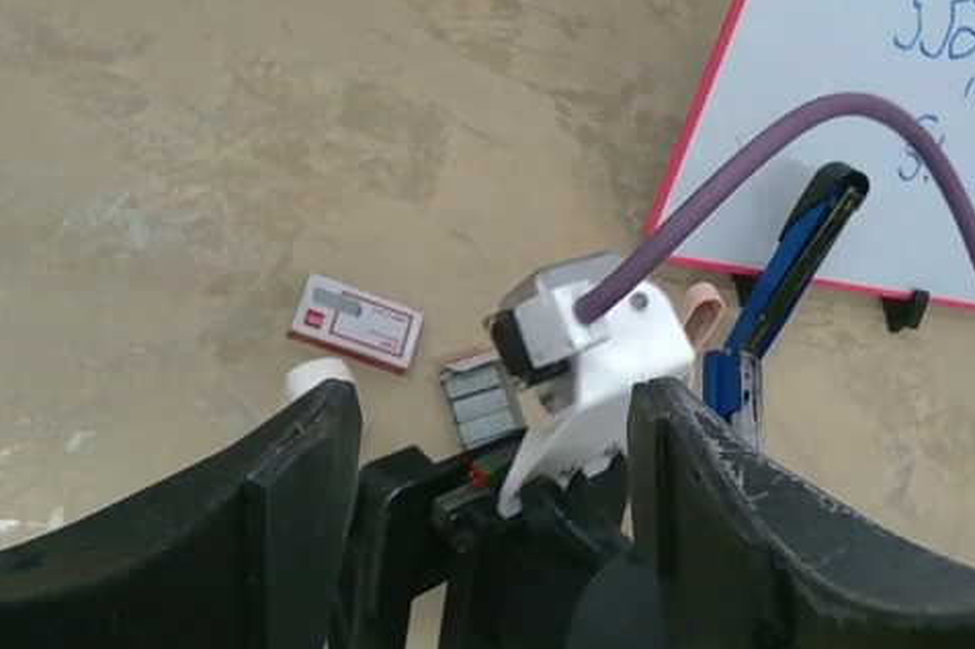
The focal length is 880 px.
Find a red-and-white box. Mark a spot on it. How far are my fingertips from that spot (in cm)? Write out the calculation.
Where the fingertips would meet: at (505, 399), depth ≈ 14.8 cm
Red-and-white box: at (361, 324), depth ≈ 49.3 cm
Ahead = object depth - fingertip depth = 49.3 - 14.8 = 34.5 cm
Right of the fingertips ≈ -9.9 cm
Down from the fingertips ≈ 1.7 cm
Distance = sqrt(ahead^2 + right^2 + down^2) = sqrt(34.5^2 + (-9.9)^2 + 1.7^2) = 35.9 cm
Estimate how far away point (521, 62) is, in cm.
64.0
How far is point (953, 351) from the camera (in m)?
0.718
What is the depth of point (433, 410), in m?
0.508
